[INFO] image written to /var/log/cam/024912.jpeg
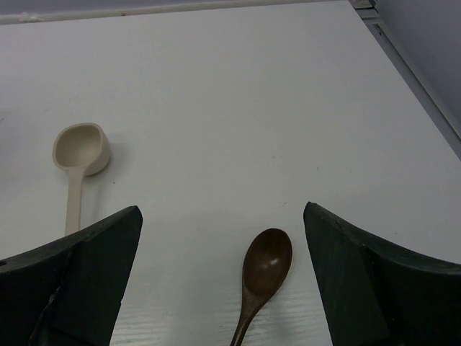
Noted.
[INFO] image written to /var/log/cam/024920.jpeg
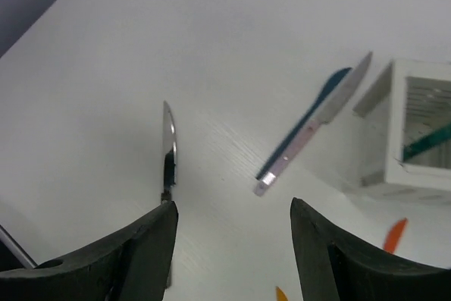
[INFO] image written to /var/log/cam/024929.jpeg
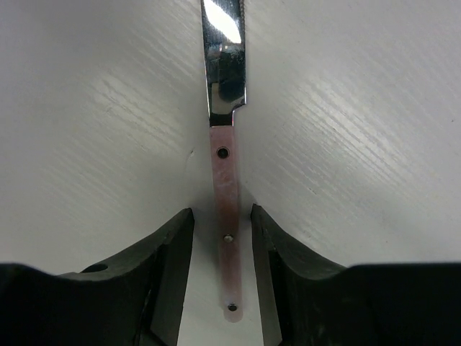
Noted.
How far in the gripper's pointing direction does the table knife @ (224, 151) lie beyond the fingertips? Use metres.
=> Approx. 0.013 metres
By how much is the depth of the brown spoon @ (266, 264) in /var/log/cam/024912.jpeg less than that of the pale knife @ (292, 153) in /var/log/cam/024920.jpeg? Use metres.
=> 0.168 metres
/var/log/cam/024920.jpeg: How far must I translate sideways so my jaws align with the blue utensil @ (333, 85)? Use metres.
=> Right 0.122 metres
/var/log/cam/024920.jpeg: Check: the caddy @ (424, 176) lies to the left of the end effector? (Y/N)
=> N
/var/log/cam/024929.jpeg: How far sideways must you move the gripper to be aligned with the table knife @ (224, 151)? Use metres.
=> Right 0.002 metres
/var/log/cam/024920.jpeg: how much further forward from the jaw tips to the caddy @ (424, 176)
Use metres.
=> Approx. 0.063 metres
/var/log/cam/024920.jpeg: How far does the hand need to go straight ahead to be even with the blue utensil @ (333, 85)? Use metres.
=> Approx. 0.244 metres
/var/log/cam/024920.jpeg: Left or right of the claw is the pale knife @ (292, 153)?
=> Right
